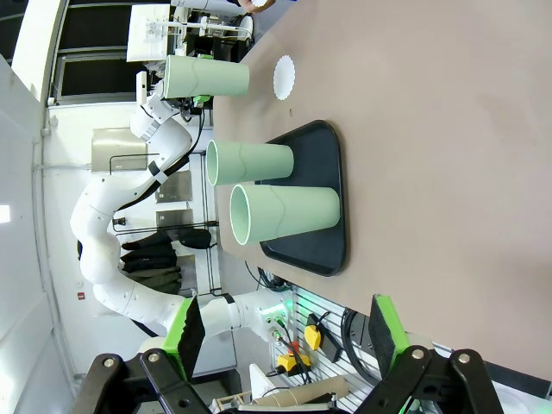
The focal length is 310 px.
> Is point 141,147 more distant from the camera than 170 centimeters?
yes
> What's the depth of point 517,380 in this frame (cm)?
Somewhere near 32.0 centimeters.
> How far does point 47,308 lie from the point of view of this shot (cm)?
Its depth is about 305.8 centimeters.
